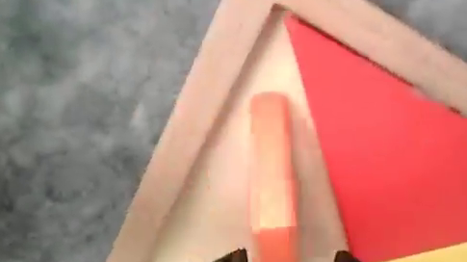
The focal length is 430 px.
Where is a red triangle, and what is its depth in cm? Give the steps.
Location: (424, 180)
Edges: (355, 254), (441, 105)
Span in the image = √((441 − 355)² + (254 − 105)²) = 172 px
True span ≈ 4.7 cm
Depth = focal length × true span / span in the image = 430 × 4.7 / 172 = 11.8 cm
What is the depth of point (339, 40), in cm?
9.7
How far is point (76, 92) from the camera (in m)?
0.111
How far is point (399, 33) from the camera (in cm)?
9.6
